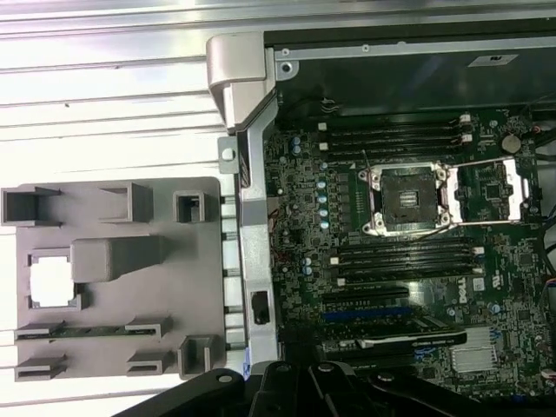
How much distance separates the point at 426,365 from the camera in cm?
35.5

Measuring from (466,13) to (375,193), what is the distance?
24.0 cm

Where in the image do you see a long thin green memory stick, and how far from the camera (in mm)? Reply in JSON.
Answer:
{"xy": [87, 329], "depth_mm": 354}

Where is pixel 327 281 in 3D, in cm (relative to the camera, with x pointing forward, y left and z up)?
(35.7, -5.2, -7.0)

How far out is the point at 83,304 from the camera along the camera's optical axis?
14.04 inches

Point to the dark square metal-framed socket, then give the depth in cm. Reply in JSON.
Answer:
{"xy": [406, 199], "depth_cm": 35.7}

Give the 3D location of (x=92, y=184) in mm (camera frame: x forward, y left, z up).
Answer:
(367, 198, 31)

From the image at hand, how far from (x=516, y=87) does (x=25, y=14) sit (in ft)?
1.692

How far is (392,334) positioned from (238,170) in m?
0.191

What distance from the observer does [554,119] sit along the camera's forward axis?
38.5 centimetres

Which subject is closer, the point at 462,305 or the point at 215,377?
the point at 215,377

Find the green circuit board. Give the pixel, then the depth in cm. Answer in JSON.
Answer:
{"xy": [305, 225], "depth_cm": 35.9}

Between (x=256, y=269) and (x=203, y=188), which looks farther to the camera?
(x=203, y=188)

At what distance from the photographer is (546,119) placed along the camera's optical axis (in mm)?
384

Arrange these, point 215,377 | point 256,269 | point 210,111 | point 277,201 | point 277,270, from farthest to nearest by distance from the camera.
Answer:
point 210,111 > point 277,270 > point 277,201 > point 256,269 > point 215,377

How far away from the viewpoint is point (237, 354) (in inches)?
14.57

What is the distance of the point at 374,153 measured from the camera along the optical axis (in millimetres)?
362

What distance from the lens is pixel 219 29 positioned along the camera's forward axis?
0.382 meters

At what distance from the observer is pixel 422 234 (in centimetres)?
35.9

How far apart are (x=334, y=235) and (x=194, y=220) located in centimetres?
14.7
